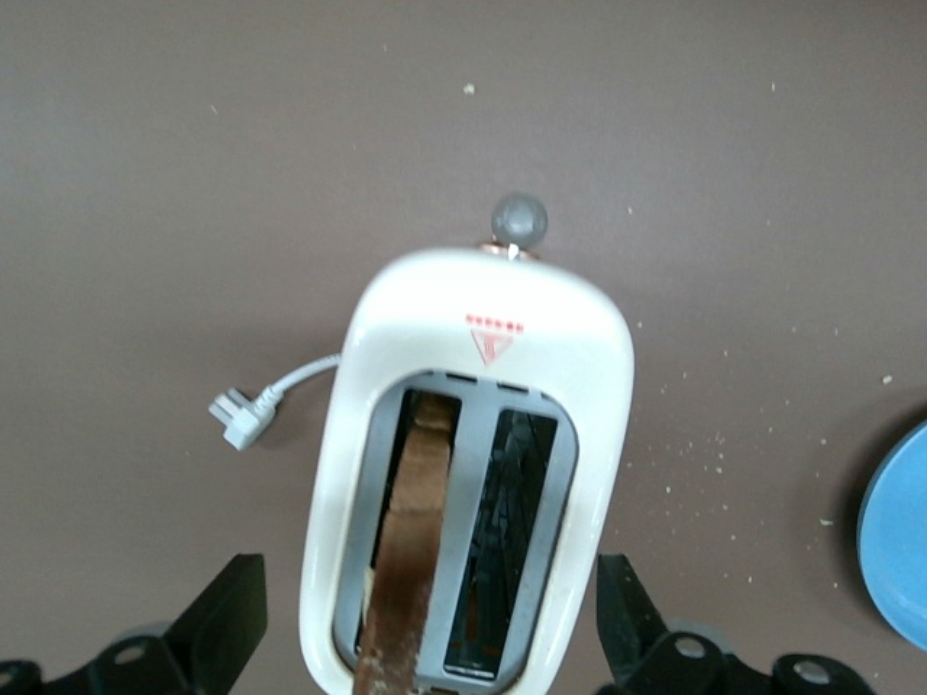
(1) Left or right of the claw is the plug near [246, 419]?
Solution: Left.
(2) What distance is the plug near [246, 419] from the camera at?
Solution: Approx. 37.8 centimeters.
